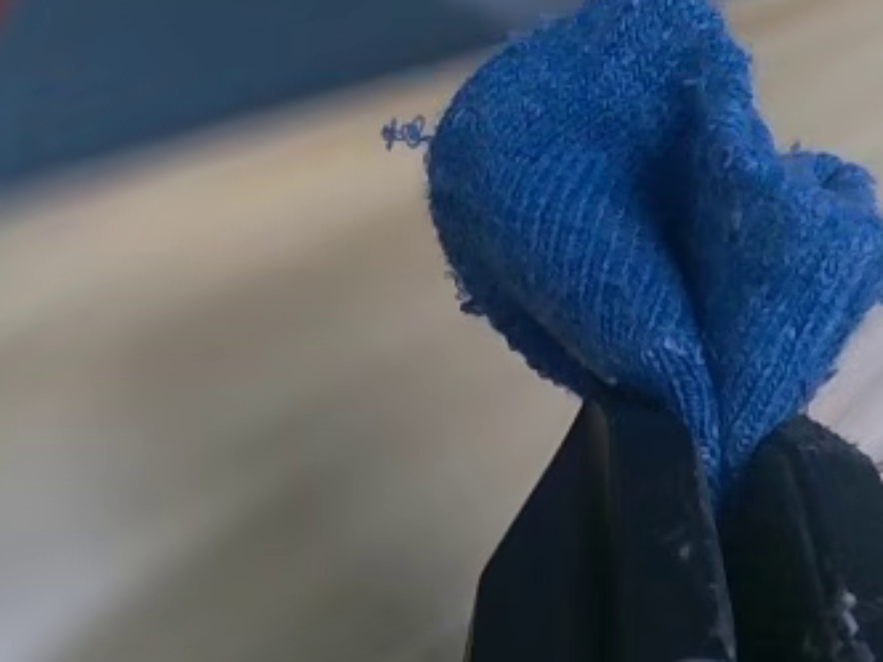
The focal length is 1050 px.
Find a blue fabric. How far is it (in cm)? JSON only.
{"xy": [623, 221], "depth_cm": 8.7}
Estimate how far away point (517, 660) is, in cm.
6.2
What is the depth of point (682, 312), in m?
0.083
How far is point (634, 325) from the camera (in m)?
0.082
